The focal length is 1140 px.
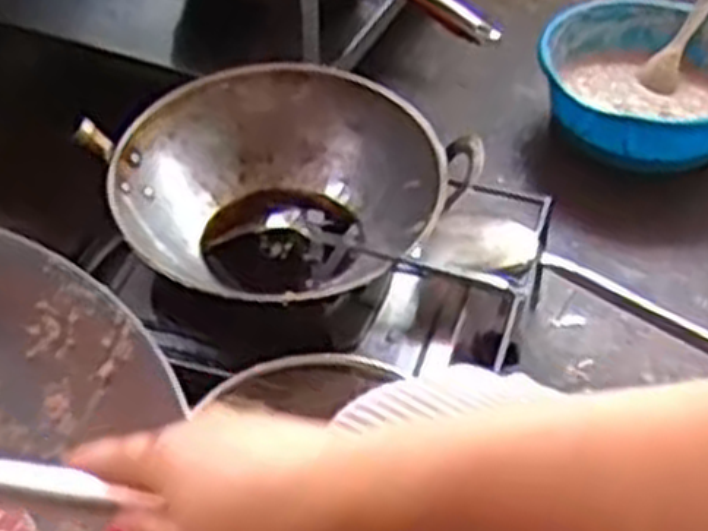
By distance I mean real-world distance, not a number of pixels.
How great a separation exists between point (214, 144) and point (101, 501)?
0.613 m

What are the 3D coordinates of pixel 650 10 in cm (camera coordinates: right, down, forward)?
(37.9, -32.6, 142.9)

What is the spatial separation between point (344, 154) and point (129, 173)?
0.665ft

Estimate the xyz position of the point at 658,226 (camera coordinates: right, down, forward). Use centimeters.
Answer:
(35.7, -4.6, 130.7)

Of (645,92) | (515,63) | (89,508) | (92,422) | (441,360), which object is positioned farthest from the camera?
(515,63)

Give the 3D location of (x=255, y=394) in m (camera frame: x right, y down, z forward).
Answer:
(-0.081, 0.106, 0.951)

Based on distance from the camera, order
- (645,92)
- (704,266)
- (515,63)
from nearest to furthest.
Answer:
(704,266) → (645,92) → (515,63)

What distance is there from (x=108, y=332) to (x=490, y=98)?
811 millimetres

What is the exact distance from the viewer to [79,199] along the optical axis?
4.236 feet

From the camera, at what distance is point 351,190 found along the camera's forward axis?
1.106m

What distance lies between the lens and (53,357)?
813 mm

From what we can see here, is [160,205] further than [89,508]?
Yes

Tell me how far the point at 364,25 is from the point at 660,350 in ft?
1.825

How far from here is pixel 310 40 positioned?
121.4cm

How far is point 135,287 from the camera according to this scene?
1.029 metres

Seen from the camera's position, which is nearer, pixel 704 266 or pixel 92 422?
pixel 92 422

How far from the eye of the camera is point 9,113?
54.02 inches

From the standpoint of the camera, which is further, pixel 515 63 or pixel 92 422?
pixel 515 63

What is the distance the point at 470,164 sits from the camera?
39.83 inches

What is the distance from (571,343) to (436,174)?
0.816 ft

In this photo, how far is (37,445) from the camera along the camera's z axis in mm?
818

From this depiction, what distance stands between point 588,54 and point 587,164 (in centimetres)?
15.3

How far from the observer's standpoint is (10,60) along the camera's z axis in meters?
1.328
